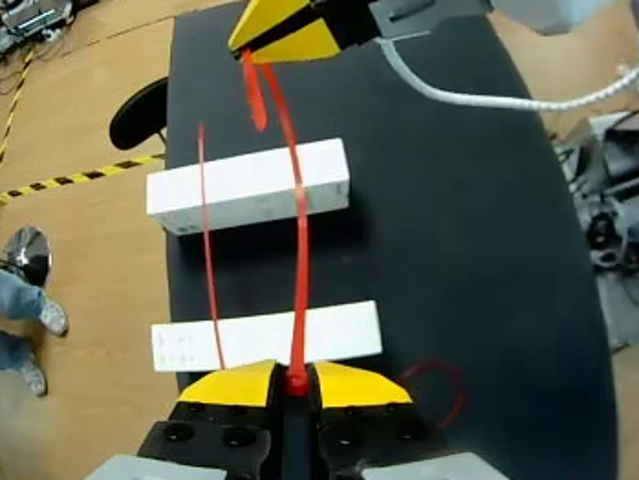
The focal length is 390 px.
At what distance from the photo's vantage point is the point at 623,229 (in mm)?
1077

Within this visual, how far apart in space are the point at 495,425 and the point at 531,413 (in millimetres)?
63

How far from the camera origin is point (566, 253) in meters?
0.549

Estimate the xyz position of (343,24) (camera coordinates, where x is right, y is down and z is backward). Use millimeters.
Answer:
(12, -98, -158)

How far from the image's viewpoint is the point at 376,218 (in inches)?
23.18

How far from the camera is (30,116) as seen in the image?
1.679 m

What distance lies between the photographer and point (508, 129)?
2.014 ft

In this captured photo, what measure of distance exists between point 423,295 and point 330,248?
0.513 ft

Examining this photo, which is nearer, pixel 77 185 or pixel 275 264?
pixel 275 264

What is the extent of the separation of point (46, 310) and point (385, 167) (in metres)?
1.492

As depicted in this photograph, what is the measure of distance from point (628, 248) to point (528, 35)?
3.954 feet

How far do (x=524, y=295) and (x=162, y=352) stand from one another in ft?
1.711

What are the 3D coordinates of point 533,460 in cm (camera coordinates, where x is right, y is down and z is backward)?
(33.2, 35.3, -46.5)

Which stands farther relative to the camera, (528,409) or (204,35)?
(204,35)

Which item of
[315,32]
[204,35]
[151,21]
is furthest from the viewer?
[151,21]

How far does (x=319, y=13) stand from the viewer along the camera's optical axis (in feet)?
0.508

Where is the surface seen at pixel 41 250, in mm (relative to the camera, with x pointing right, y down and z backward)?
(-1260, 82, -1440)

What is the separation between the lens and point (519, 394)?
0.500 m

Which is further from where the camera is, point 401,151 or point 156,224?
point 156,224

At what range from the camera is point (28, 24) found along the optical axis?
1.691 meters

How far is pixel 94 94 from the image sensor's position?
5.473ft

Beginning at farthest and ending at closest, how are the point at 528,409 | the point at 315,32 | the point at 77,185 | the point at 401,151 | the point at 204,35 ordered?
the point at 77,185 → the point at 204,35 → the point at 401,151 → the point at 528,409 → the point at 315,32

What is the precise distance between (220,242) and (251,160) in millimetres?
156
